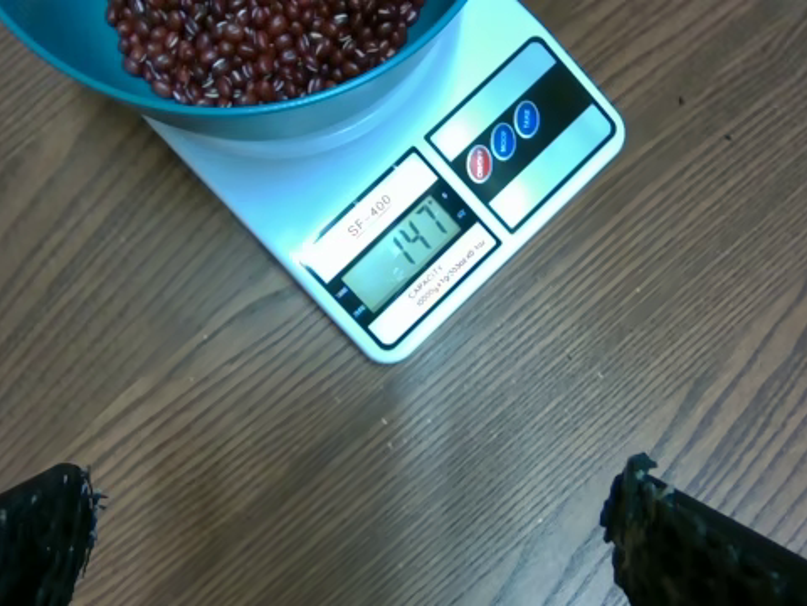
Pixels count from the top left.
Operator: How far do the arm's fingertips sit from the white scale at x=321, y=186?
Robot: About 15.6 cm.
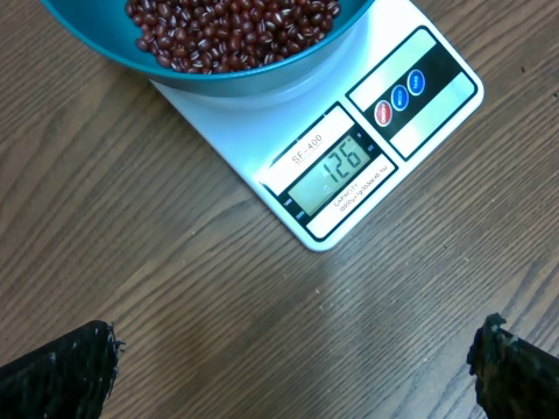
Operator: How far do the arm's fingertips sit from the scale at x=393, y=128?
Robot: About 16.9 cm.
